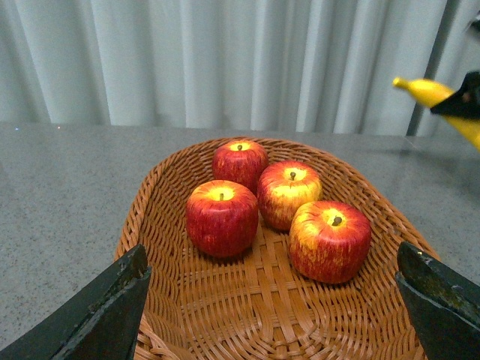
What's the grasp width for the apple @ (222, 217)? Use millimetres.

Looks like 65 millimetres.

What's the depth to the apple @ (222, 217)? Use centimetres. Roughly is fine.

It's about 26 centimetres away.

